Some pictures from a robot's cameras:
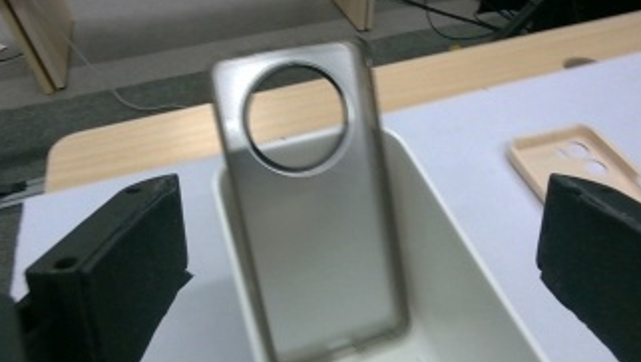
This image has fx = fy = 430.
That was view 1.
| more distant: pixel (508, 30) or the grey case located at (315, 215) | pixel (508, 30) |
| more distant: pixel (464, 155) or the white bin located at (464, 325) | pixel (464, 155) |
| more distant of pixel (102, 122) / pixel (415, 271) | pixel (102, 122) |
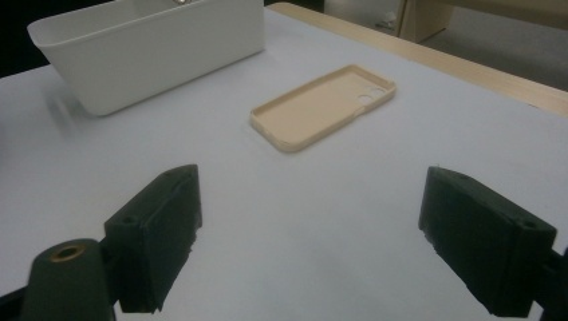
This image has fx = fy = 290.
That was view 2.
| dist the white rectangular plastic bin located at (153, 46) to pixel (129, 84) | 5.5cm |
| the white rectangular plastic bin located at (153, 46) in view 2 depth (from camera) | 33.7cm |
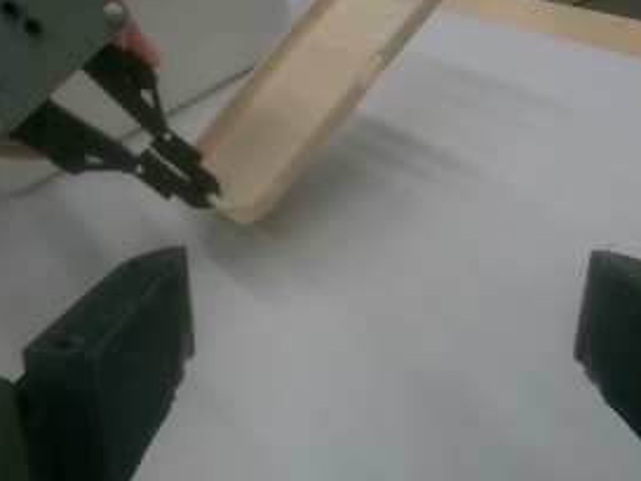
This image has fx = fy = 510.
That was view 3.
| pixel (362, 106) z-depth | 36.2cm |
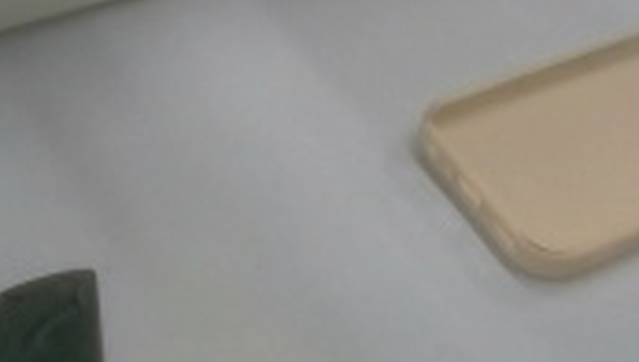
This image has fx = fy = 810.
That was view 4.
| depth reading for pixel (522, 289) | 24.0cm |
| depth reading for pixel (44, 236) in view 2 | 24.2cm |
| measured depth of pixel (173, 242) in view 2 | 7.6cm |
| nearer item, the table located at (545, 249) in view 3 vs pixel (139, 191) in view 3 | the table located at (545, 249) in view 3 |
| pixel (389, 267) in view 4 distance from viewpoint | 24.7cm |
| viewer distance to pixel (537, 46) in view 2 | 178.6cm |
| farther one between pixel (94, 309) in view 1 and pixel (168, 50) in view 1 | pixel (168, 50) in view 1 |
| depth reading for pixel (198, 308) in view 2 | 19.3cm |
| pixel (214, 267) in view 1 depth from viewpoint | 28.0cm |
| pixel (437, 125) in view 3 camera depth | 33.1cm |
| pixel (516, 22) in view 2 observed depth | 204.0cm |
